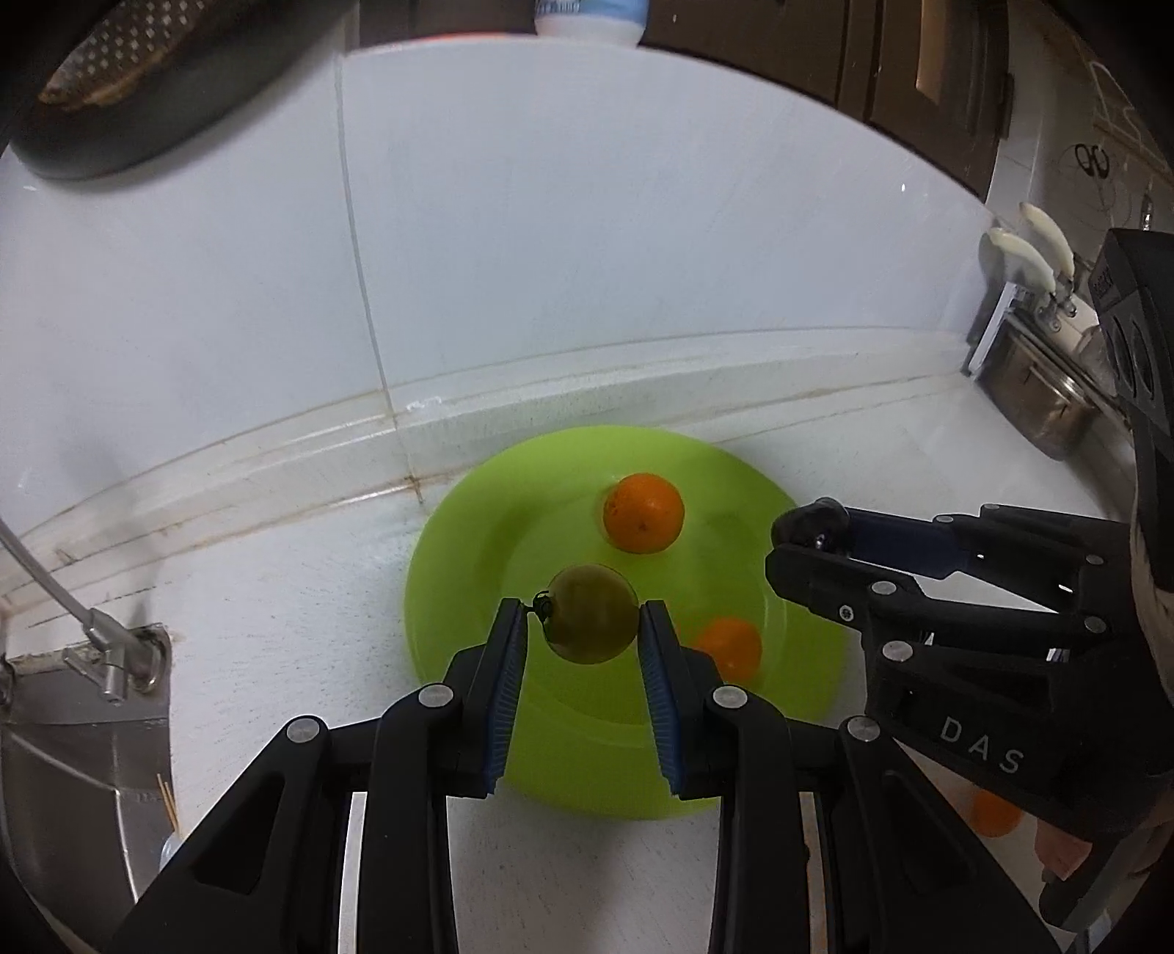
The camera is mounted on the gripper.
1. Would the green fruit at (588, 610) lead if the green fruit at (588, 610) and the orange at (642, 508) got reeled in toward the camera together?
Yes
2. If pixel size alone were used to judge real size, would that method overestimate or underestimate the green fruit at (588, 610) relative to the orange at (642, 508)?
Overestimate
